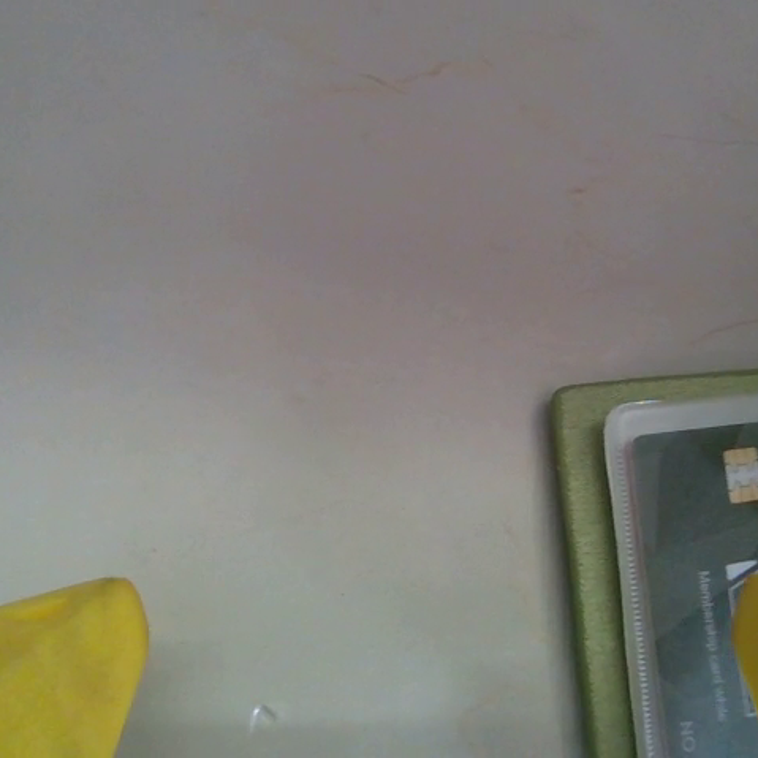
The off-center distance of the dark credit card at pixel (x=735, y=500) from the gripper centerline is 63 mm right.
In the pointing direction, the distance still to close between the jaws and the dark credit card at pixel (x=735, y=500) is 38 mm.
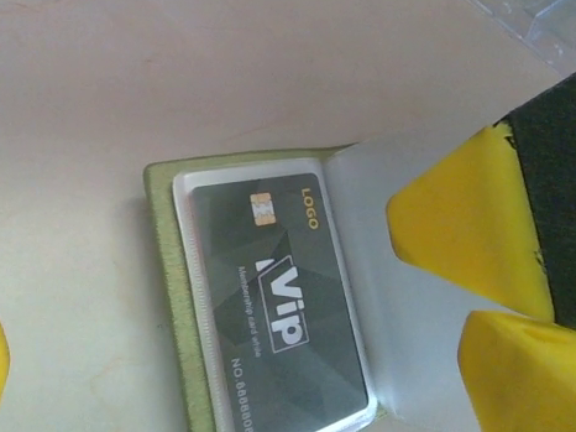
The off-center distance of the dark vip card at pixel (x=293, y=374) from the gripper centerline is 21 mm right.
In the pointing direction, the distance still to close between the jaws and the dark vip card at pixel (x=293, y=374) is 44 mm.
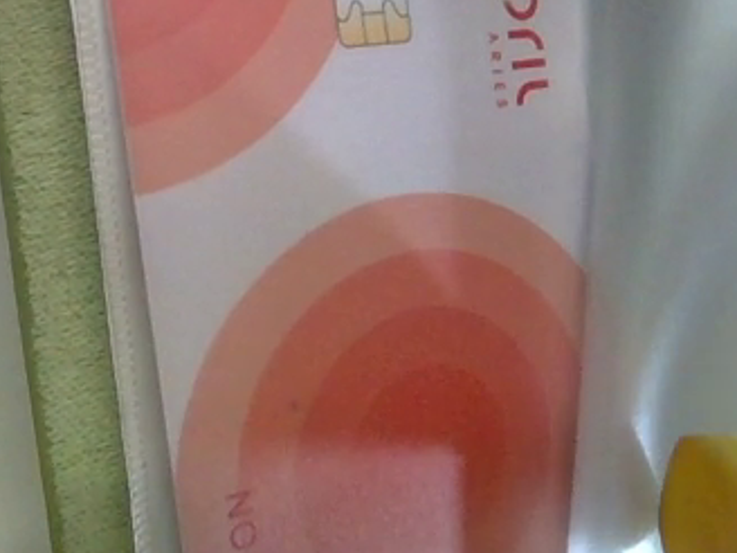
The off-center distance of the card at pixel (x=351, y=57) from the gripper centerline is 7 mm right.
In the pointing direction, the distance still to close between the jaws and the card at pixel (x=351, y=57) is 20 mm.
